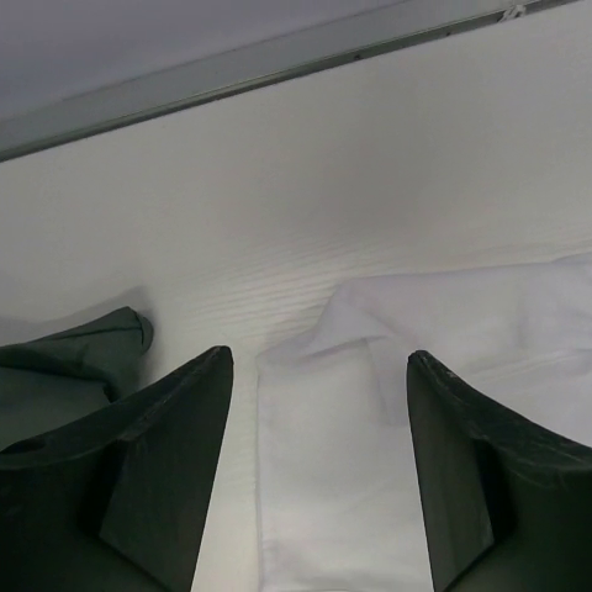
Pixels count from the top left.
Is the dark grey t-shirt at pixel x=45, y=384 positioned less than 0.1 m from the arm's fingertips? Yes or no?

No

